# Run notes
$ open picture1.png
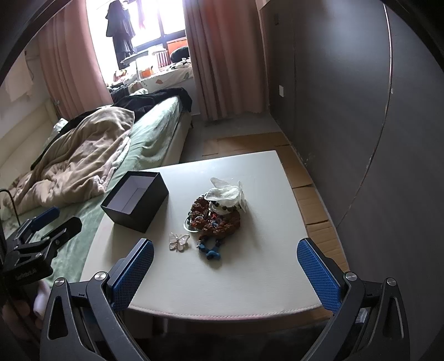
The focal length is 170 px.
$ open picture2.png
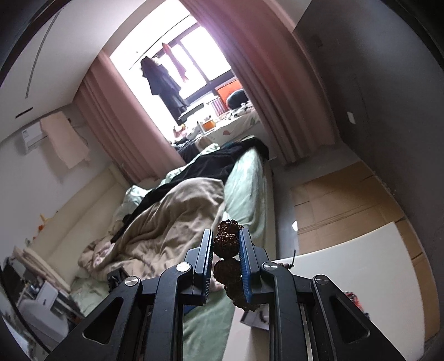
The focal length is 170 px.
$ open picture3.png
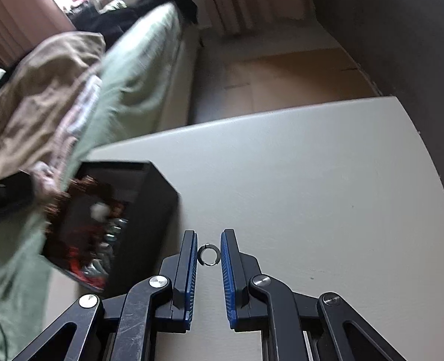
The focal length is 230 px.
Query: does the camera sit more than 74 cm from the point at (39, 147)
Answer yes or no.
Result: No.
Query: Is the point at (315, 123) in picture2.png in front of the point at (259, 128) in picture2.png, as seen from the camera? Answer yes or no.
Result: Yes.
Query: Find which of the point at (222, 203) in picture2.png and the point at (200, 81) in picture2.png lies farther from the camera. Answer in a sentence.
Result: As for the point at (222, 203) in picture2.png and the point at (200, 81) in picture2.png, the farther away is the point at (200, 81) in picture2.png.
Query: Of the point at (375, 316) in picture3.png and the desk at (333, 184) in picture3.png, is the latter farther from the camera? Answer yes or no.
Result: Yes.
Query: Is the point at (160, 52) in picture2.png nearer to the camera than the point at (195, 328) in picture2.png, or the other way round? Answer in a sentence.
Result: Of the point at (195, 328) in picture2.png and the point at (160, 52) in picture2.png, the lower depth value goes to the point at (195, 328) in picture2.png.
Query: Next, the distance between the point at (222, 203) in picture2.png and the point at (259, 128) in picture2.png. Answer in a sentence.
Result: Measured point to point, the point at (222, 203) in picture2.png and the point at (259, 128) in picture2.png are 107.6 cm apart.
